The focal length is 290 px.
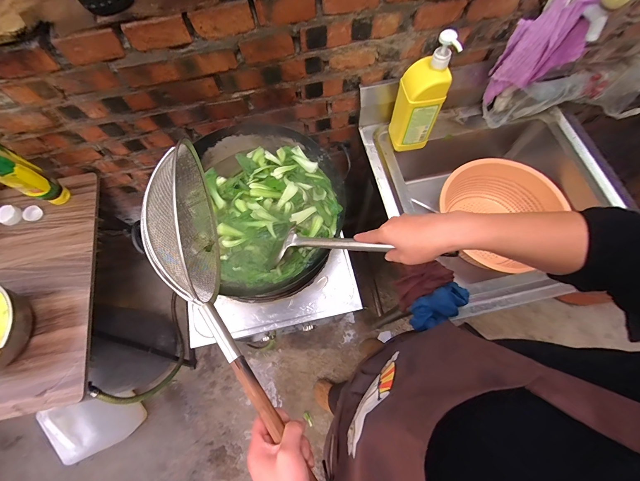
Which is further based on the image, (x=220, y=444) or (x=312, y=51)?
(x=220, y=444)

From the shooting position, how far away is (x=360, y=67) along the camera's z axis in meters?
0.695

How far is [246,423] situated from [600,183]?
4.965ft

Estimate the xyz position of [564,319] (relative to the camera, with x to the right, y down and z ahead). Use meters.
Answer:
(1.134, 0.367, 1.323)

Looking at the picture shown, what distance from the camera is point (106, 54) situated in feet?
1.802

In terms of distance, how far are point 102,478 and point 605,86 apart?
2.218 meters

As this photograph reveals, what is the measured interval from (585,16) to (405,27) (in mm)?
345

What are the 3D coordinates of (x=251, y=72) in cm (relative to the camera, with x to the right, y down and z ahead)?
(-15.3, -37.7, 64.2)

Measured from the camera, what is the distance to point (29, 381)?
2.141ft

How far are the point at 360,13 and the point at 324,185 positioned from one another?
355 mm

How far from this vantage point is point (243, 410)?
127.2 cm

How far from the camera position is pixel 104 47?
539mm

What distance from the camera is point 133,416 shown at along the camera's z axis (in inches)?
47.01

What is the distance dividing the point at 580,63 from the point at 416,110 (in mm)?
638

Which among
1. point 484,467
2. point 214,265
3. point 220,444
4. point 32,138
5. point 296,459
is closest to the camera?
point 484,467

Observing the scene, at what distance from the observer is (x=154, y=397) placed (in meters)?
1.279

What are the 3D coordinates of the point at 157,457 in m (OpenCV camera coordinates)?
(-0.679, 0.901, 1.191)

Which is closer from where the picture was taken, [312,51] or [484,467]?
[484,467]

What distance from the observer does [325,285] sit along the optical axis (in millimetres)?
769

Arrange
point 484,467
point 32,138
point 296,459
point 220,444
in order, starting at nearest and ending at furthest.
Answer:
point 484,467 < point 296,459 < point 32,138 < point 220,444

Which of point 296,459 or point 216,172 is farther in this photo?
point 216,172

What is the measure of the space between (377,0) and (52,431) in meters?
1.563

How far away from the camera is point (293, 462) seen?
307 millimetres
